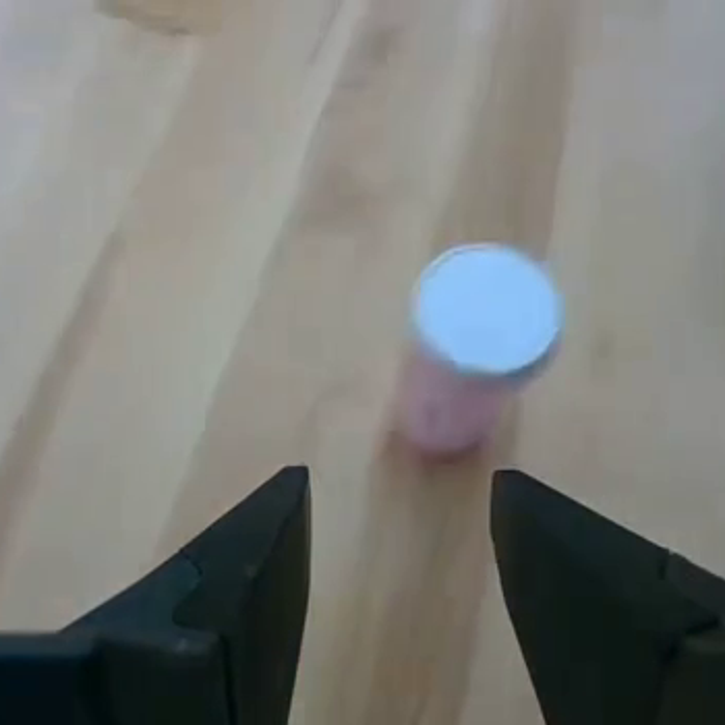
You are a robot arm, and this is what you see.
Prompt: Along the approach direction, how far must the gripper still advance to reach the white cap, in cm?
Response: around 2.6 centimeters

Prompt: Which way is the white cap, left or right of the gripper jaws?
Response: right

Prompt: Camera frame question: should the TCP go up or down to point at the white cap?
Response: up

